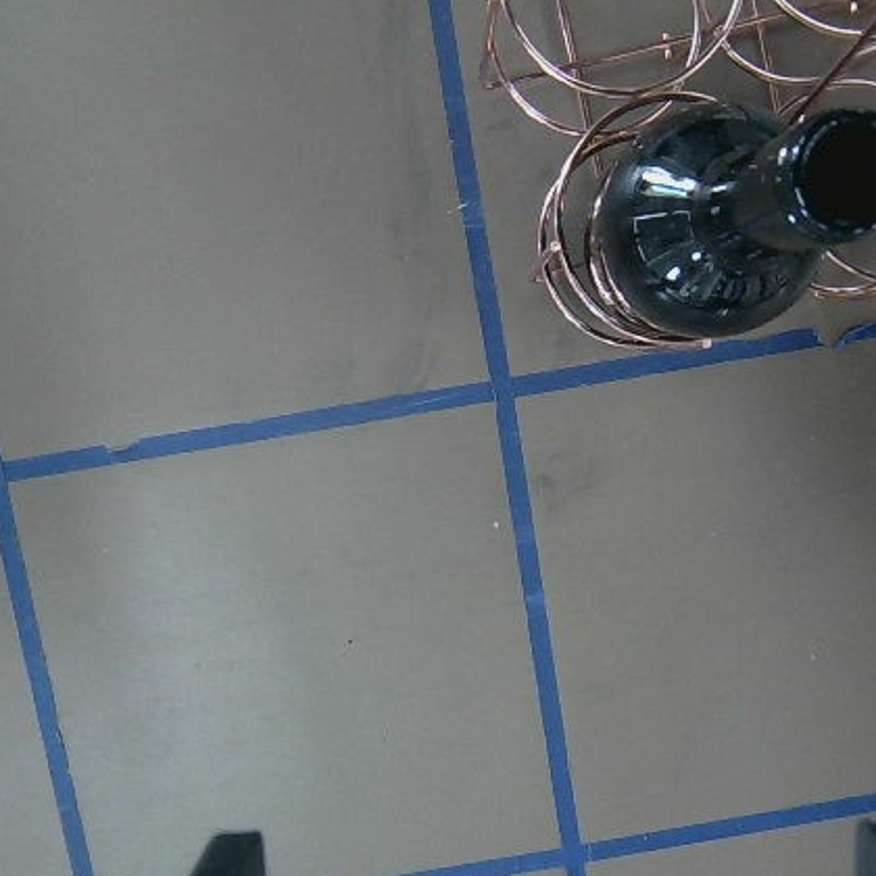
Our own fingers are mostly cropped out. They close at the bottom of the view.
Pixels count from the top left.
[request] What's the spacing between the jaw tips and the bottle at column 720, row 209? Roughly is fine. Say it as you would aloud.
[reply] one hundred eighty millimetres
